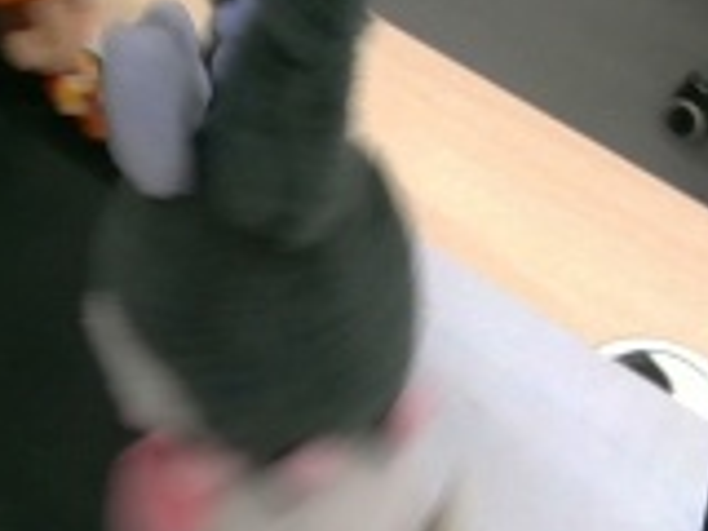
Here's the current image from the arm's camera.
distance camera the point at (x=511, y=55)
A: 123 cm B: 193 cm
A
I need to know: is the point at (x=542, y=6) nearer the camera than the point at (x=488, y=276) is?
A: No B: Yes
A
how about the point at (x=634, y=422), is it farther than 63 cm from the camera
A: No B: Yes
A
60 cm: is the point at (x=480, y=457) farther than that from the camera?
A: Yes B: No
B
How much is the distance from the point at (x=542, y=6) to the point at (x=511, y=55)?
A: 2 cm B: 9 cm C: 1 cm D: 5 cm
B
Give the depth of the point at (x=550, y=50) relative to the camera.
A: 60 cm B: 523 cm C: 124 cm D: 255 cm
C
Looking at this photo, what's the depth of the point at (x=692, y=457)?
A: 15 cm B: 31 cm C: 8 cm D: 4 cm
B
